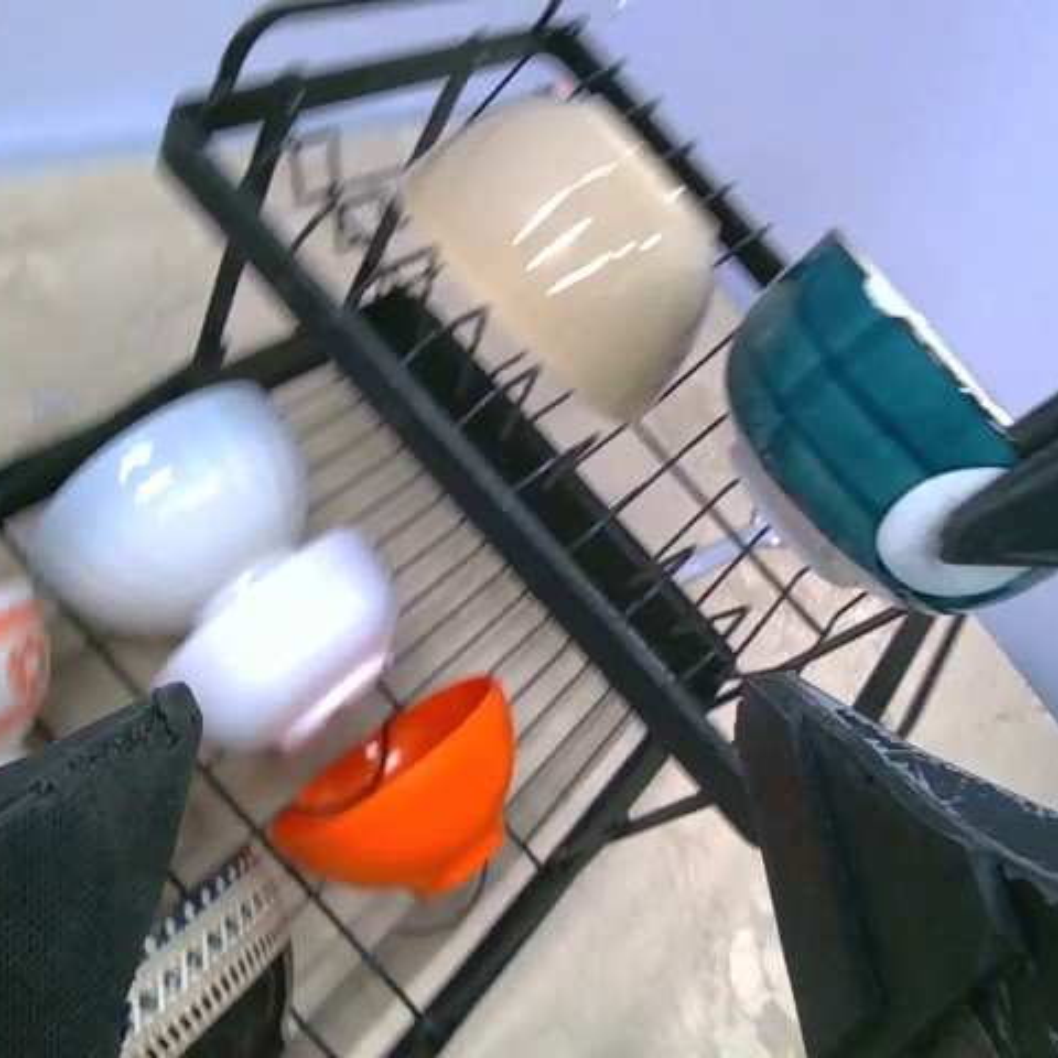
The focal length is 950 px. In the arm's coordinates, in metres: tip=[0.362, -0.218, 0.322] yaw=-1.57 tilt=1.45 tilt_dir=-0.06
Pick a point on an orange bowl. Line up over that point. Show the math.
Orange bowl: pixel (393, 825)
Where the gripper would land: (223, 937)
Gap right in the image ≈ 0.057 m
Gap up in the image ≈ 0.047 m
Image right, in the arm's axes = (cos(yaw), sin(yaw)) = (cos(-1.57), sin(-1.57)) = (0.001, -1.000)
Image up, in the arm's axes = (-sin(yaw), cos(yaw)) = (1.000, 0.001)
Move = gap right × image right + gap up × image up = 0.057 × (0.001, -1.000) + 0.047 × (1.000, 0.001) = (0.047, -0.057) m
Goal = tip + move = (0.362, -0.218) + (0.047, -0.057) = (0.409, -0.275) m
Distance to move = √(0.047² + (-0.057)²) = 0.074 m
Already lined up (within 0.02 m)? 0.074 ≥ 0.02, so no
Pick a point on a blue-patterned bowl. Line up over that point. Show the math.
Blue-patterned bowl: pixel (867, 419)
Where the gripper would land: (223, 937)
Gap right in the image ≈ 0.092 m
Gap up in the image ≈ 0.086 m
Image right, in the arm's axes = (cos(yaw), sin(yaw)) = (cos(-1.57), sin(-1.57)) = (0.001, -1.000)
Image up, in the arm's axes = (-sin(yaw), cos(yaw)) = (1.000, 0.001)
Move = gap right × image right + gap up × image up = 0.092 × (0.001, -1.000) + 0.086 × (1.000, 0.001) = (0.086, -0.092) m
Goal = tip + move = (0.362, -0.218) + (0.086, -0.092) = (0.448, -0.310) m
Distance to move = √(0.086² + (-0.092)²) = 0.126 m
Already lined up (within 0.02 m)? 0.126 ≥ 0.02, so no
